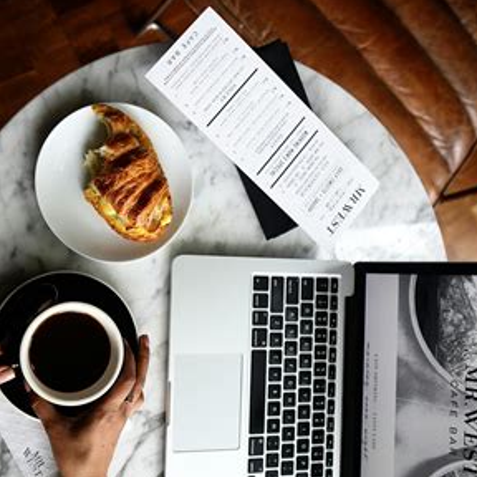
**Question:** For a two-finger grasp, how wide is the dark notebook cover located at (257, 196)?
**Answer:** I'd estimate 11.4 cm.

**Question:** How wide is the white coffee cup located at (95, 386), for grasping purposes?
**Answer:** 10.9 cm wide.

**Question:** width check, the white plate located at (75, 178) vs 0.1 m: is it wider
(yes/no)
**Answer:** Yes

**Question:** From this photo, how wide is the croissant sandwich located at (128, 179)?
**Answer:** About 9.0 cm across.

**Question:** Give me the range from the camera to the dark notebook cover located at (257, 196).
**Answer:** About 129.7 cm.

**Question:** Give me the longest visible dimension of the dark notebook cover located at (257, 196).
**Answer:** Roughly 23.5 cm at its longest.

